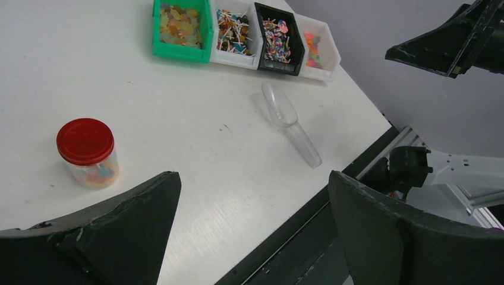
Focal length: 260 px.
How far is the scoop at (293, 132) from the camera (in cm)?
61.6
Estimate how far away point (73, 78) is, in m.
0.483
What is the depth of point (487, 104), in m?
0.677
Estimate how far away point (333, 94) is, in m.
0.755
